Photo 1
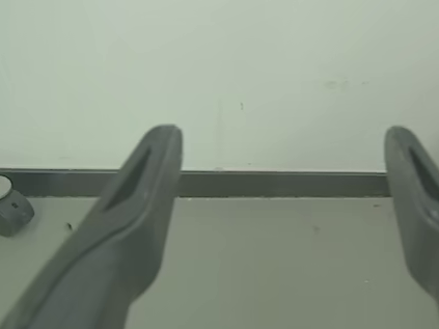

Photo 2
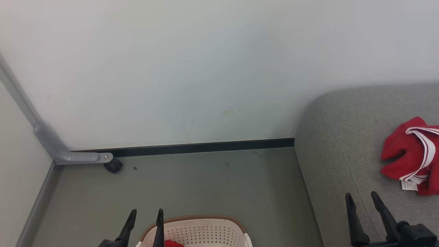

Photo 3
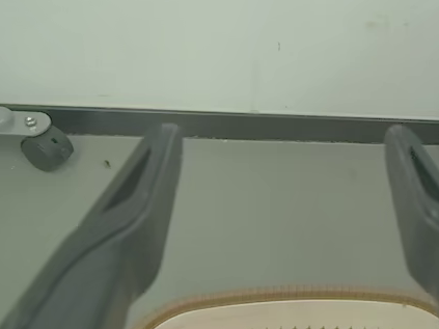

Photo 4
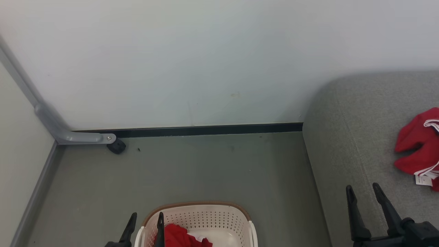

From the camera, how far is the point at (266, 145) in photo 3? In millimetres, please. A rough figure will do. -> approx. 773 millimetres
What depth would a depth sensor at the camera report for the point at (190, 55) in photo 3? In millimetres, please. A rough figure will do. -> approx. 680 millimetres
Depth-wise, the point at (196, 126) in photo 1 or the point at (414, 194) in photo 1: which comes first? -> the point at (414, 194) in photo 1
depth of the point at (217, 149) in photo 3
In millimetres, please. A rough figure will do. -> approx. 764 millimetres
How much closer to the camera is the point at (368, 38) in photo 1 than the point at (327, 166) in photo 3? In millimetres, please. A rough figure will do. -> 109 millimetres
